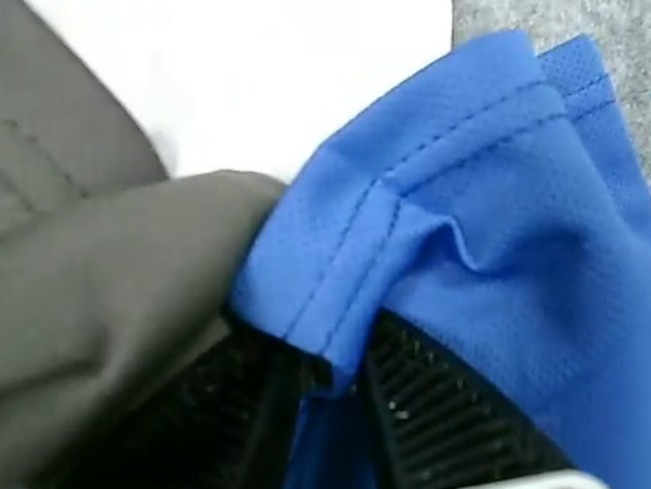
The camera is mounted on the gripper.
<question>depth of point [248, 132]
I need it in inches. Just the number.</question>
<answer>5.6</answer>
<question>depth of the blue hem near [391, 196]
I need it in inches. Just the number.</question>
<answer>4.8</answer>
<question>depth of point [289, 300]
I need it in inches. Just the number.</question>
<answer>4.6</answer>
<question>depth of point [211, 23]
I need it in inches. Just the number.</question>
<answer>5.4</answer>
<question>depth of point [246, 240]
I need it in inches. Just the number.</question>
<answer>4.6</answer>
<question>depth of point [435, 243]
I need it in inches. Just the number.</question>
<answer>5.0</answer>
